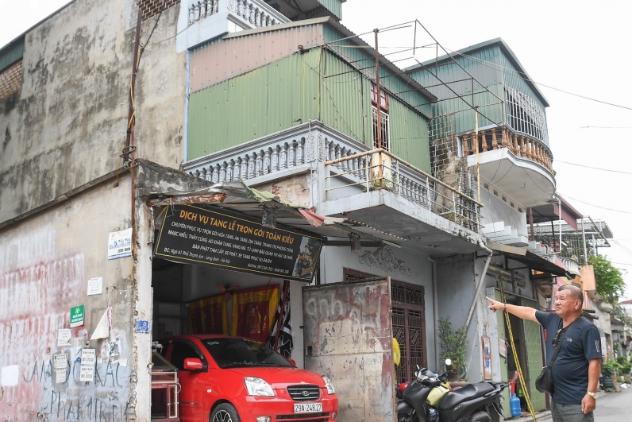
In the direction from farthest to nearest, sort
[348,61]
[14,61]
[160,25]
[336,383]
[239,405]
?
[14,61], [160,25], [348,61], [336,383], [239,405]

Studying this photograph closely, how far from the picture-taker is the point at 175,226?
27.0 feet

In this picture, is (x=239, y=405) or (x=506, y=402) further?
(x=506, y=402)

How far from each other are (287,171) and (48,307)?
4.46 m

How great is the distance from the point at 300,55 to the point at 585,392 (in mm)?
8500

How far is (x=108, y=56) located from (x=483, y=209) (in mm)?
10047

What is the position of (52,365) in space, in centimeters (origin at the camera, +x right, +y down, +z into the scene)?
(-351, 206, 842)

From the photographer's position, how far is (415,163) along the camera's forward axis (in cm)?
1426

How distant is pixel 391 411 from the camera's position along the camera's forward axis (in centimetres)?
931

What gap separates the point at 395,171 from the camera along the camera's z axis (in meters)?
11.2

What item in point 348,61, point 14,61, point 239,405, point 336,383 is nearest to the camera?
point 239,405

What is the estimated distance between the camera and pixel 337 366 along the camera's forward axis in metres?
10.2

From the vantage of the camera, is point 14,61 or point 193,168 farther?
point 14,61

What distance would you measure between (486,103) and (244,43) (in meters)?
6.62

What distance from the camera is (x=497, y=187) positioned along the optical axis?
1710 cm

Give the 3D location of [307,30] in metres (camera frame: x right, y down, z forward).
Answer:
(-0.14, -3.33, 11.72)

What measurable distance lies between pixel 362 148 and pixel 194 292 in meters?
4.31

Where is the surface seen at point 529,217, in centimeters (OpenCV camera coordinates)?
(720, 21, 2054)

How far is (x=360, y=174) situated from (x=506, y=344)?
6.96 meters

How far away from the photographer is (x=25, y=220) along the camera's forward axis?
9.50 meters

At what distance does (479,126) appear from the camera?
612 inches

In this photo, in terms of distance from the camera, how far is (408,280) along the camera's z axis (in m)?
13.2

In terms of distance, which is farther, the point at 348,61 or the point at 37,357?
the point at 348,61
